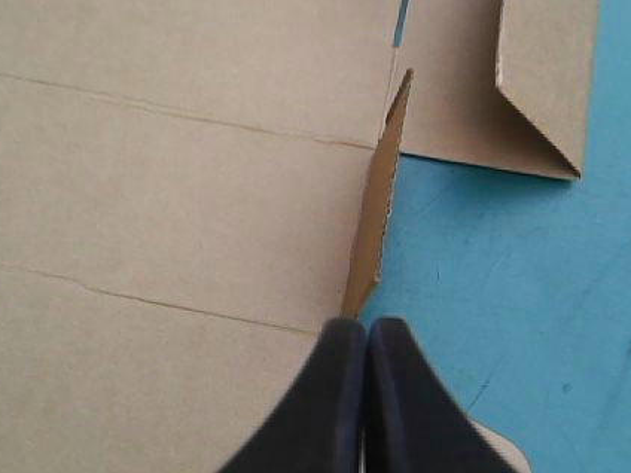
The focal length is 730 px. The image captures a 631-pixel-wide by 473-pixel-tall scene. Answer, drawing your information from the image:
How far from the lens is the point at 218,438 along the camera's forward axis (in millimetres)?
339

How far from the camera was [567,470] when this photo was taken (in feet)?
1.076

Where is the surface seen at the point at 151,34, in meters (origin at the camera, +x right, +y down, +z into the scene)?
(-0.089, -0.109, 0.397)

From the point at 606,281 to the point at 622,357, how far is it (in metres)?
0.036

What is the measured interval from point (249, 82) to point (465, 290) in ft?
0.511

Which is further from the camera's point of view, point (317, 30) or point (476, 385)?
point (317, 30)

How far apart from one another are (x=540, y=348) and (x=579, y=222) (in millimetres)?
66

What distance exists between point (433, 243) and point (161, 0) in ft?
0.658

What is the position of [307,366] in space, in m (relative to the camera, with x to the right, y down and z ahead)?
(-0.001, 0.018, 0.102)

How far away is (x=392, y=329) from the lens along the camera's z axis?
114 millimetres

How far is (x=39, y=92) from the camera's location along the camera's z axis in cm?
39.0

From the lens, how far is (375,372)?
0.328 feet

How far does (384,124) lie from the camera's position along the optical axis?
378 mm

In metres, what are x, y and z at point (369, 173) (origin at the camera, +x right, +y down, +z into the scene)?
(0.027, -0.032, 0.368)

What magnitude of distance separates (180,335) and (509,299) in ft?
0.511

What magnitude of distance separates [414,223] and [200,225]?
10.6cm

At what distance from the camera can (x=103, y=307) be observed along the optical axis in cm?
35.7

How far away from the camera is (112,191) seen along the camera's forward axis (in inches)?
14.68

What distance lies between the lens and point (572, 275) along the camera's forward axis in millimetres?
351
